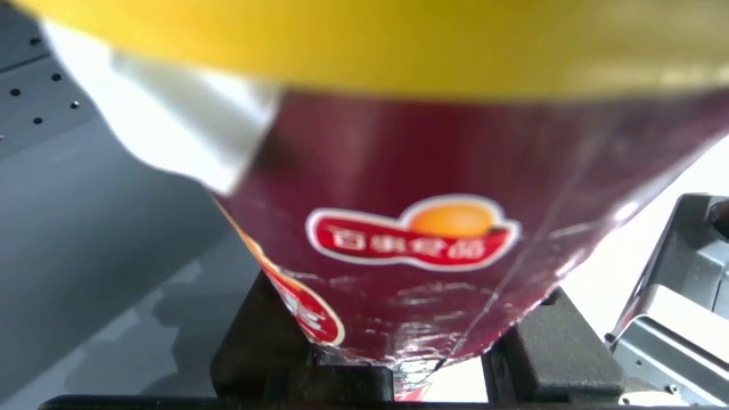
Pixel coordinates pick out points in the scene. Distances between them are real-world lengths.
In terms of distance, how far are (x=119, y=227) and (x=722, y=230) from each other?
0.631m

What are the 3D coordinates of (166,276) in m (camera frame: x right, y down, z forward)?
(-0.119, 0.039, 0.219)

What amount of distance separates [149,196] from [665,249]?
1.808 ft

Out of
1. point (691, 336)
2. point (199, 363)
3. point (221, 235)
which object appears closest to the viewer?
point (199, 363)

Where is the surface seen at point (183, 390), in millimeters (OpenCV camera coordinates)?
(-94, 92, 188)

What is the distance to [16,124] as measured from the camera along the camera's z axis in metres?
0.239

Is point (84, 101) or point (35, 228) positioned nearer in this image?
point (35, 228)

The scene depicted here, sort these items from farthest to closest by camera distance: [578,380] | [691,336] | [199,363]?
[691,336] > [199,363] > [578,380]

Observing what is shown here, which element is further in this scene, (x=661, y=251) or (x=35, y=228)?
(x=661, y=251)

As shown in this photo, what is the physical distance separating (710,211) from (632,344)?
0.761 feet

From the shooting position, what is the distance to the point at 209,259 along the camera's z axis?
0.231 metres

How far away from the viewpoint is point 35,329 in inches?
7.45

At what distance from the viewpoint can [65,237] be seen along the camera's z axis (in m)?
0.219

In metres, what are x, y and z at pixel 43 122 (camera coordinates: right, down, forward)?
(-0.223, -0.061, 0.251)

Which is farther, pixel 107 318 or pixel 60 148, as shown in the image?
pixel 60 148

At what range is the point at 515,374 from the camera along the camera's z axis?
0.235 ft

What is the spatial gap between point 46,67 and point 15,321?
0.525 feet

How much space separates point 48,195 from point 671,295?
1.872 ft

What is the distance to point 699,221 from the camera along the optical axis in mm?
472

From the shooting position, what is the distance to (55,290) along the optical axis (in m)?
0.201

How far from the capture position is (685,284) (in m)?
0.413

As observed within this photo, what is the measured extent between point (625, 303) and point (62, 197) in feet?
1.830

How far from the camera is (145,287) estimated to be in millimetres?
213
